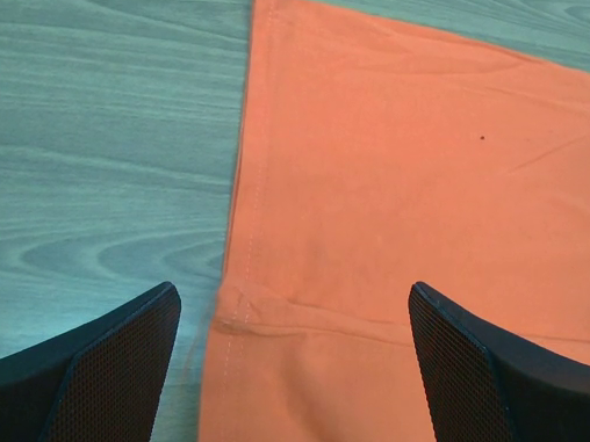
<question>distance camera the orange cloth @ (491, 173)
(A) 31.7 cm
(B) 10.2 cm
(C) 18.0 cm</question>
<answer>A</answer>
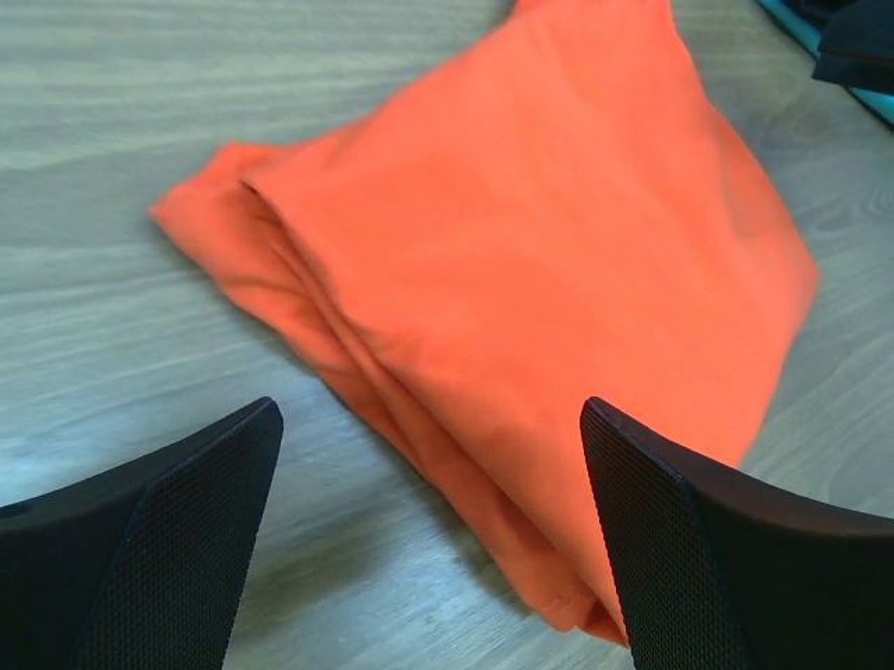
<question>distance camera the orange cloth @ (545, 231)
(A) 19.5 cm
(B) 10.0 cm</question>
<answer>A</answer>
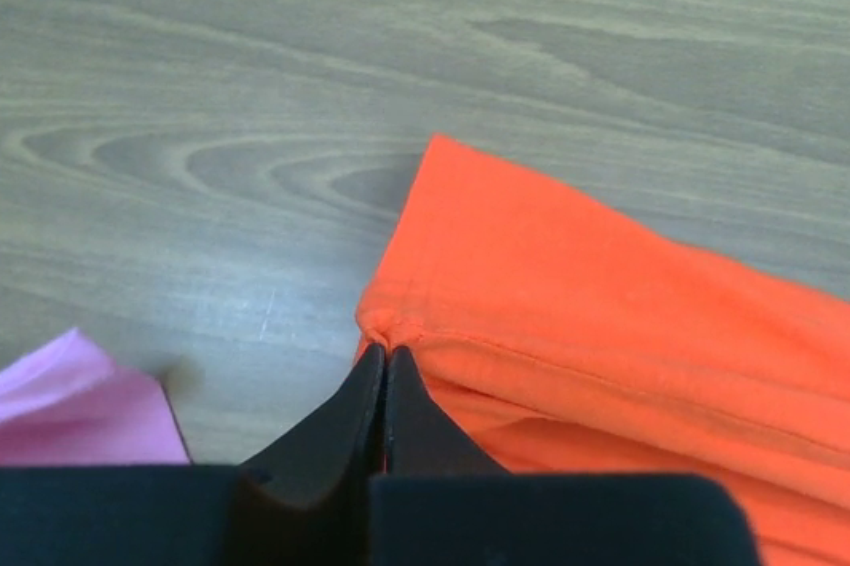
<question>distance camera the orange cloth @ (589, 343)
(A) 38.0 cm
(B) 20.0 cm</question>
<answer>B</answer>
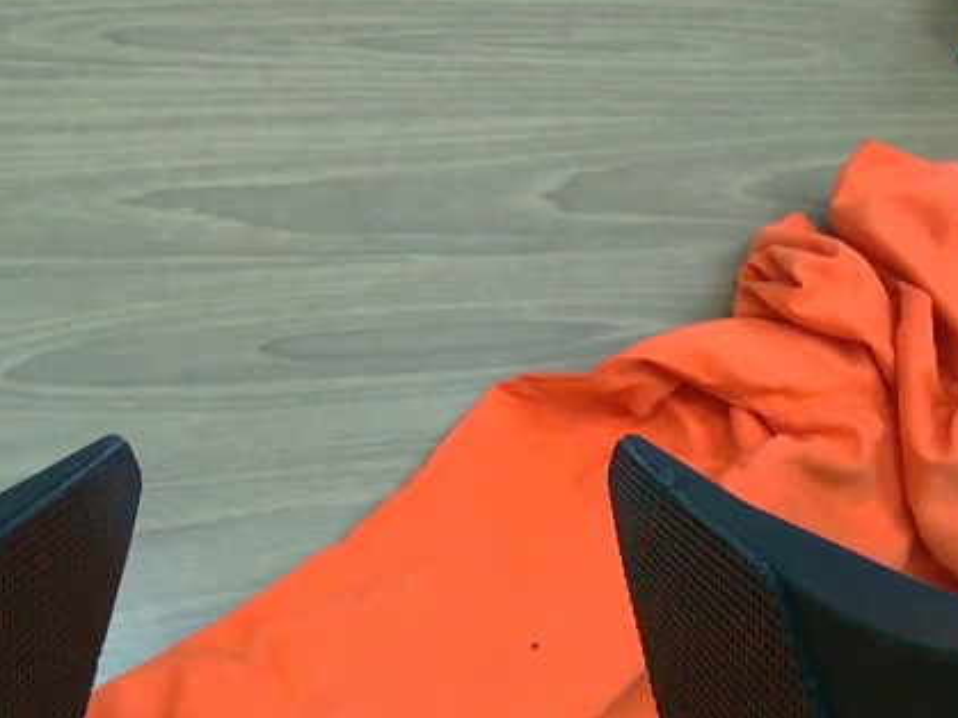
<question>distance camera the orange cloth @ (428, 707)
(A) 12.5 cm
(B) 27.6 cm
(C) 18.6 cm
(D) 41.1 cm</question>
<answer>B</answer>
